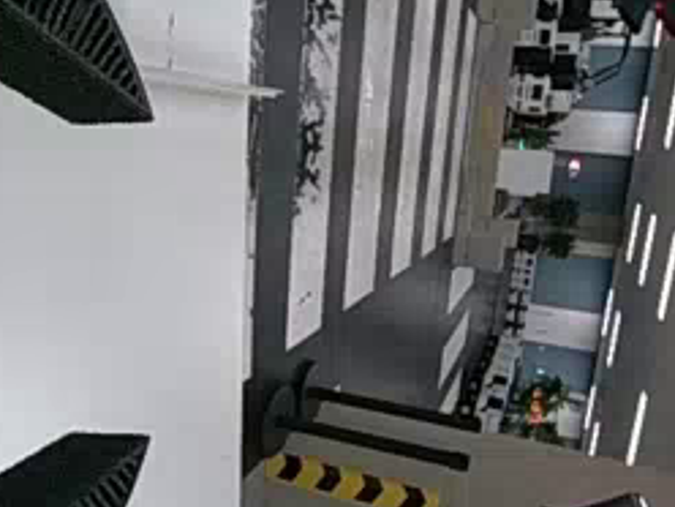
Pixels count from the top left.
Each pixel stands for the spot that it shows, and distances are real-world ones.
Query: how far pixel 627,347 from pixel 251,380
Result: 9.31 m
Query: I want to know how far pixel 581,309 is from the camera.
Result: 14.02 m
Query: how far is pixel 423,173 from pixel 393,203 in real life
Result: 0.85 m
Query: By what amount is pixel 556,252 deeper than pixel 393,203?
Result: 10.08 m
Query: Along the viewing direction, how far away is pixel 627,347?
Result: 9.95 m
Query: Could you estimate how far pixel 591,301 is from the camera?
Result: 13.93 m
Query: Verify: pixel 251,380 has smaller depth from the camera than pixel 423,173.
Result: yep
